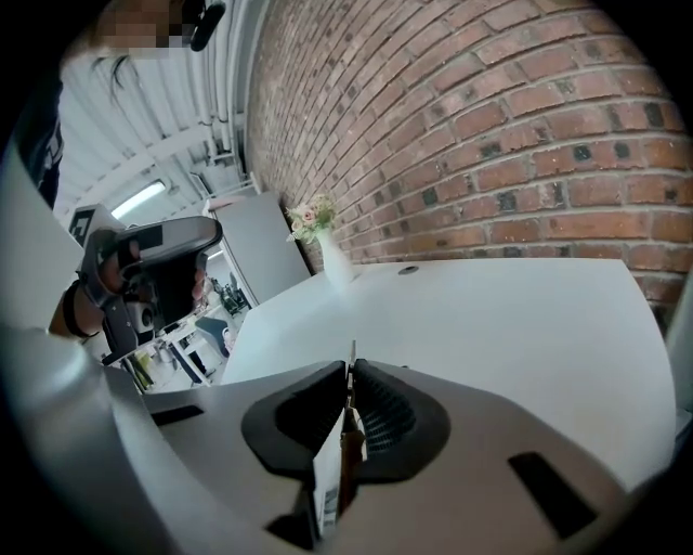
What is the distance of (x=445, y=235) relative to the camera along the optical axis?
40.7 centimetres

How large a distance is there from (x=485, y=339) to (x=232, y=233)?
1506mm

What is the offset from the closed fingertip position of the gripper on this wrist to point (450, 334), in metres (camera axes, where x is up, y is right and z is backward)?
(-0.024, 0.148, -0.093)

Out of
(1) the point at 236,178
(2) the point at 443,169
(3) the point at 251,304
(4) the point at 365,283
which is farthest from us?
(1) the point at 236,178

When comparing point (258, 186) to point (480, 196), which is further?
point (258, 186)

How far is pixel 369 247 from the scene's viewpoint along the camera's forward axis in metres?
0.71

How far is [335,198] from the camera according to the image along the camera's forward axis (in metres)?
0.74

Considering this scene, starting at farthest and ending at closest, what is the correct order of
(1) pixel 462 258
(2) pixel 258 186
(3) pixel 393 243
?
(2) pixel 258 186 > (3) pixel 393 243 > (1) pixel 462 258

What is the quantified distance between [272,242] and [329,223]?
37.23 inches

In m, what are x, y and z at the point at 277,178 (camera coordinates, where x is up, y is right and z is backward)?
(0.865, -0.613, -1.230)

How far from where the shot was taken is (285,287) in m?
1.34

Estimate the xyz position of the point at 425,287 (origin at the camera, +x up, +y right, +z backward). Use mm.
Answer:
(-21, 168, -343)

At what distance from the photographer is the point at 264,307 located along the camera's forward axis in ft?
2.67

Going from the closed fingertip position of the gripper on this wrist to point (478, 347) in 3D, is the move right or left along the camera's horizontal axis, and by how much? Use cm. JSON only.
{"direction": "right", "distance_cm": 16.3}

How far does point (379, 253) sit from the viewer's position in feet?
2.23

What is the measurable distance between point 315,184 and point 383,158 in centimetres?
49.5

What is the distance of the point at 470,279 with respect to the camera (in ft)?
0.95

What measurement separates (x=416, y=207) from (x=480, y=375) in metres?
0.44

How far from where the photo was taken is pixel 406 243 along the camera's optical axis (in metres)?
0.53

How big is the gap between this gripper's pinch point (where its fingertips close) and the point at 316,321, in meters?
0.32

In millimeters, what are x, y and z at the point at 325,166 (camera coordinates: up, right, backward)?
(515, -107, -668)

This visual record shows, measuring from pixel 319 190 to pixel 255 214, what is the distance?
2.407ft

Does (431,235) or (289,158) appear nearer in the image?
(431,235)

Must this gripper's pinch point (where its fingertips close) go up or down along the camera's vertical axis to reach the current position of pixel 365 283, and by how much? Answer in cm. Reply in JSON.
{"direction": "up", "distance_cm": 3.6}

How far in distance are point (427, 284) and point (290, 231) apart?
4.423 feet

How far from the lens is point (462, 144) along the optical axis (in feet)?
0.83
